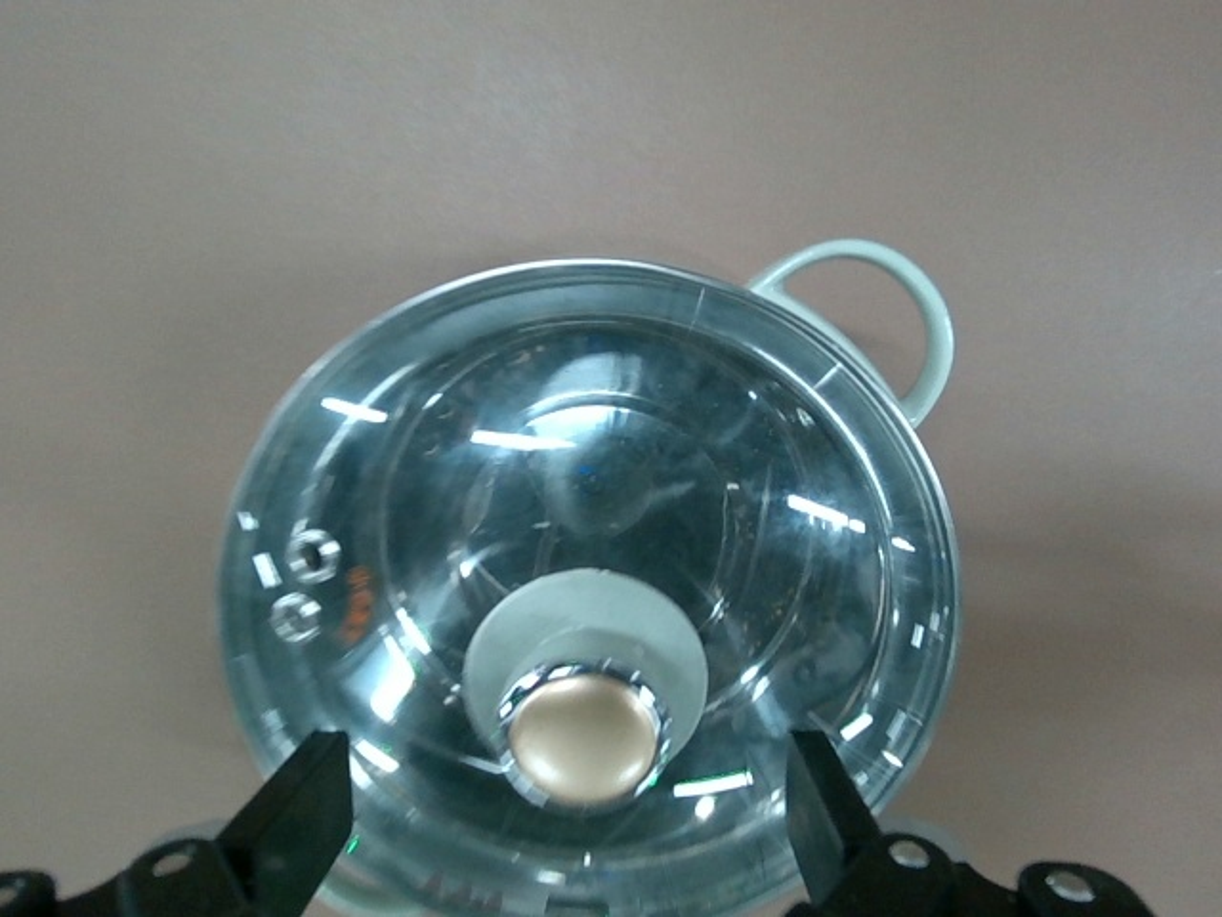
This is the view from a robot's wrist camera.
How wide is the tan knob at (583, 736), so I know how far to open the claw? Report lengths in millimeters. 36 mm
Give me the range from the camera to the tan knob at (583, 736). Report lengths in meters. 0.178 m
